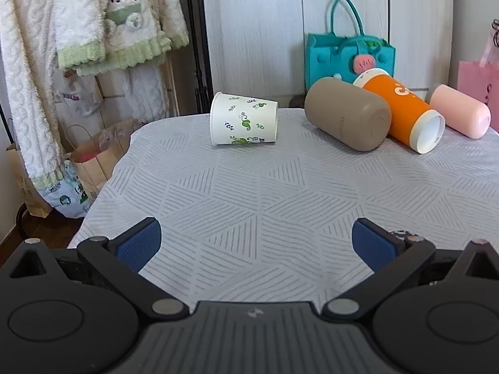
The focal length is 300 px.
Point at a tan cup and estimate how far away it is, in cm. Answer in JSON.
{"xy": [348, 119], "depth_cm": 34.4}
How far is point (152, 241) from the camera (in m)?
0.13
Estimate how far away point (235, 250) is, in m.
0.24
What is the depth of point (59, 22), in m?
0.54
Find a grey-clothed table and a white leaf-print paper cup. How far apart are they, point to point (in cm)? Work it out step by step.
Grey-clothed table: pixel (290, 192), depth ≈ 30.5 cm
White leaf-print paper cup: pixel (243, 119), depth ≈ 36.6 cm
Gap across the image ≈ 9.6 cm
Depth gap = 36.6 − 30.5 = 6.1 cm
Distance = √(gap across the image² + depth gap²) = √(9.6² + 6.1²) = 11.4 cm
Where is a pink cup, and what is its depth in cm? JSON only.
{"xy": [460, 111], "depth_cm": 38.4}
